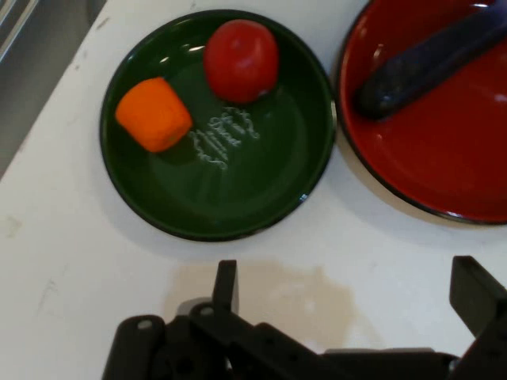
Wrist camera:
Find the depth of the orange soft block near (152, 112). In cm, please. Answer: 42.8
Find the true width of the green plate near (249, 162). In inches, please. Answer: 8.6
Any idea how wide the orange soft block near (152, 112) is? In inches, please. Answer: 2.5
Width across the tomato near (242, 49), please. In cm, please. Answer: 6.7
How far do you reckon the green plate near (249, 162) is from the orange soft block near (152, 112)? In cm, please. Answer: 10.2
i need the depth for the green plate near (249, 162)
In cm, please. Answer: 46.2
